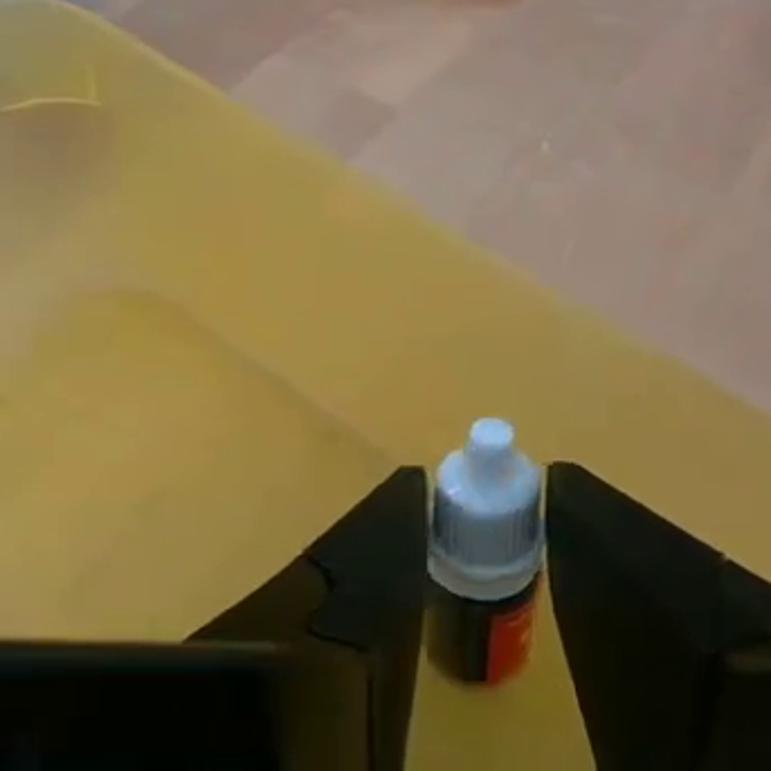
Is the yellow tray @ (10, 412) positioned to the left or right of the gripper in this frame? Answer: left
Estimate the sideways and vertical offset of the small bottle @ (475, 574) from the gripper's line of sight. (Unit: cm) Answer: right: 0.0 cm, down: 0.3 cm
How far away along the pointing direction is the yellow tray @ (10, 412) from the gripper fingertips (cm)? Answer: 4.9 cm
